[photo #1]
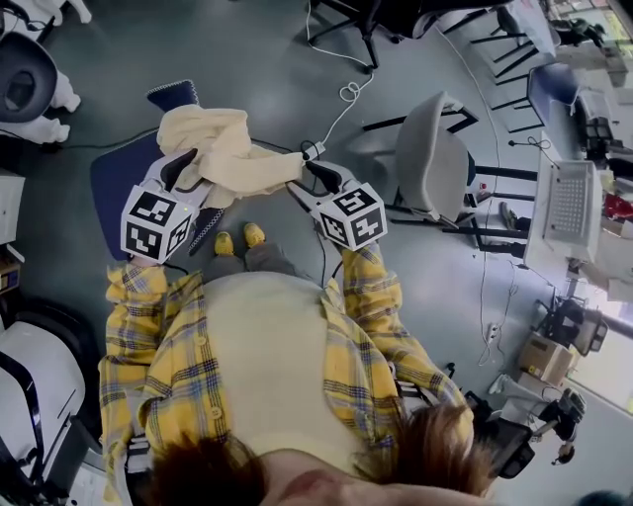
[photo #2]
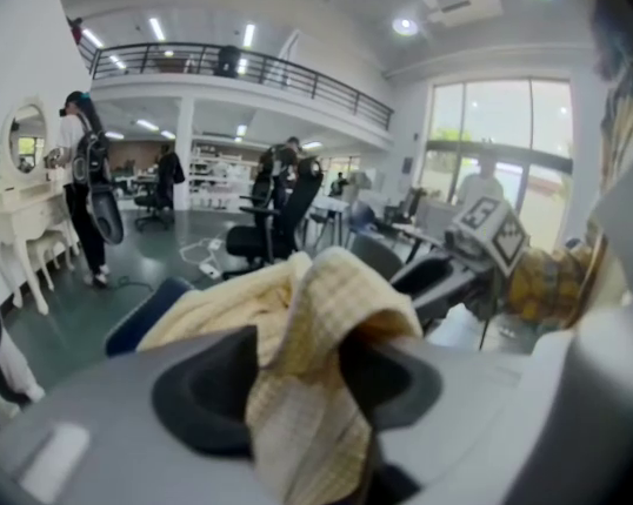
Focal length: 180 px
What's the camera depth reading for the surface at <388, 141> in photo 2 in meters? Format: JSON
{"result_m": 4.28}
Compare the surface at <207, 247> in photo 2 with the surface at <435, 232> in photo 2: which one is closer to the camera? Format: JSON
{"result": "surface at <435, 232> in photo 2"}
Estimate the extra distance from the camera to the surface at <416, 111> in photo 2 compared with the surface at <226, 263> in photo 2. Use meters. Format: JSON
{"result_m": 1.84}
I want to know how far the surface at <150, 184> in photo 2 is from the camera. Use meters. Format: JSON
{"result_m": 1.84}
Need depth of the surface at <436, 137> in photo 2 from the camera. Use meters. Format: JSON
{"result_m": 3.49}
